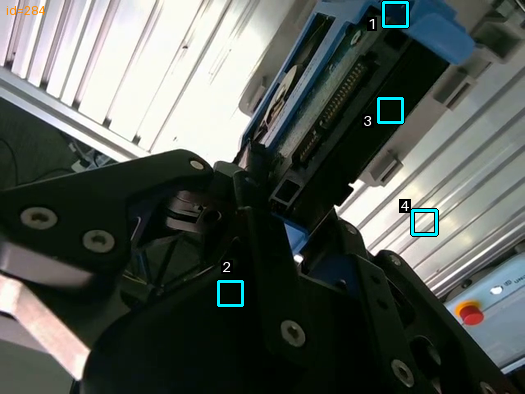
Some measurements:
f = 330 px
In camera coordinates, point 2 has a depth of 0.08 m.
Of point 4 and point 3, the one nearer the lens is point 3.
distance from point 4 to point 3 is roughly 0.40 m
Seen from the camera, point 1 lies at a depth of 0.10 m.
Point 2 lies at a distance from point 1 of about 0.10 m.
